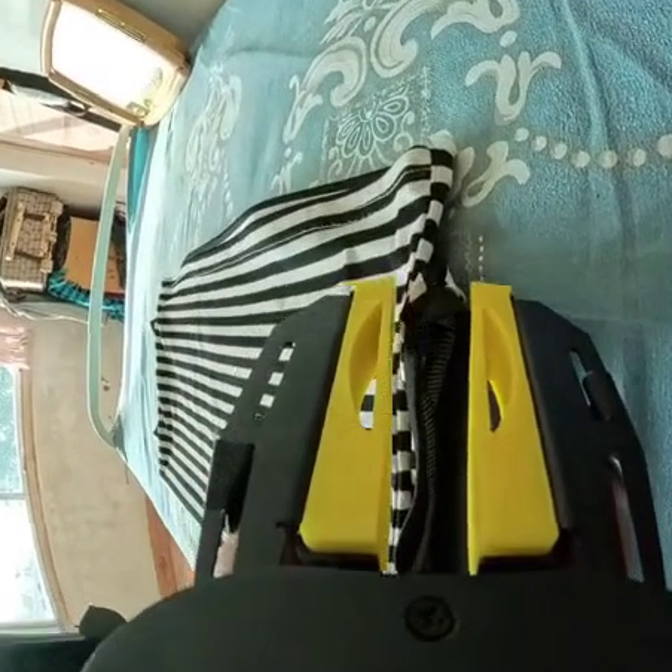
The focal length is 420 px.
Along the viewing direction, how far away is point [577, 48]?
about 15.8 centimetres
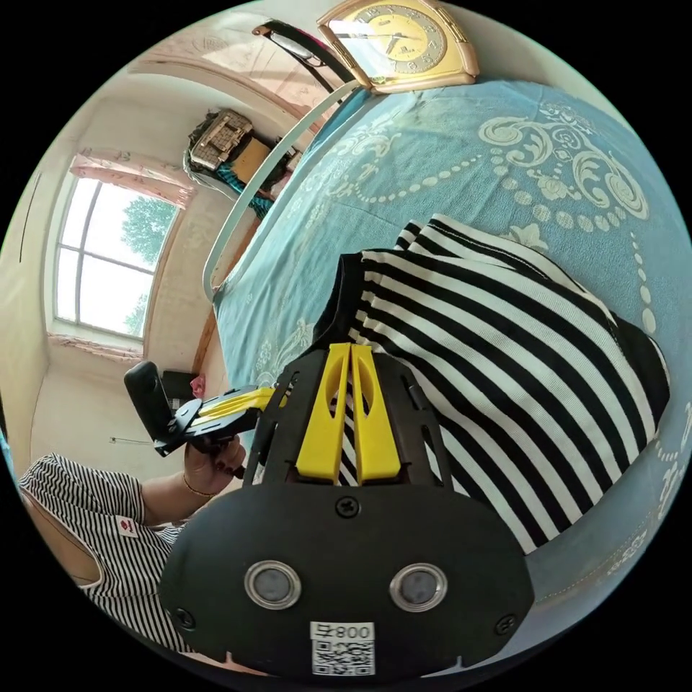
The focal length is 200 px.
Along the viewing direction, how far away is point [183, 262]?
about 220.4 centimetres
